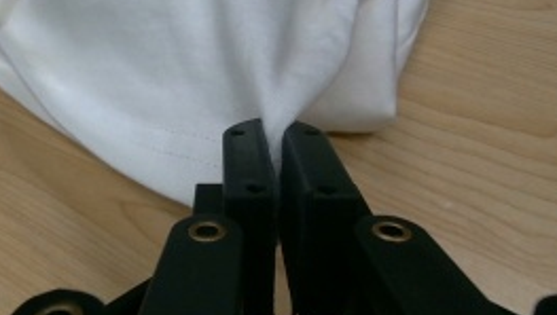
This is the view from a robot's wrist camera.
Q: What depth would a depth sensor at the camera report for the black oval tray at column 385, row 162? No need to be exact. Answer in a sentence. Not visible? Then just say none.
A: none
Q: How far away does pixel column 486, row 110 sit from the point where this was shot? No need to be exact. Tell me briefly.
A: Maybe 22 centimeters.
Q: Let me know the depth of pixel column 15, row 199. No need to be exact. Answer in a sentence.
A: Pixel column 15, row 199 sits about 18 centimeters away.
Q: Tell me which of pixel column 500, row 155 and the cloth at column 200, row 45 is more distant from the lens. Answer in a sentence. Not visible? Then just say none.
A: I'd go with pixel column 500, row 155.
